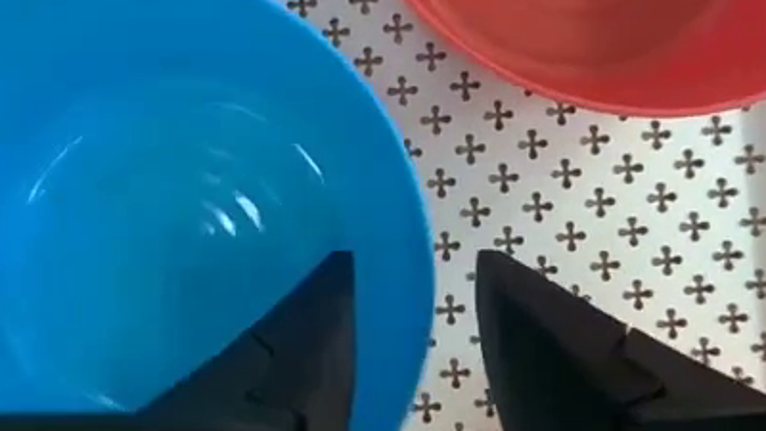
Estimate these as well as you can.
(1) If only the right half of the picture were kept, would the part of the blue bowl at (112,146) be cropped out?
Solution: yes
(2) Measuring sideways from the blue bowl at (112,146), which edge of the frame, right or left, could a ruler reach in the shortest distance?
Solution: left
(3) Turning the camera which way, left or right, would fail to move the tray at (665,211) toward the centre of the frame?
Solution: left
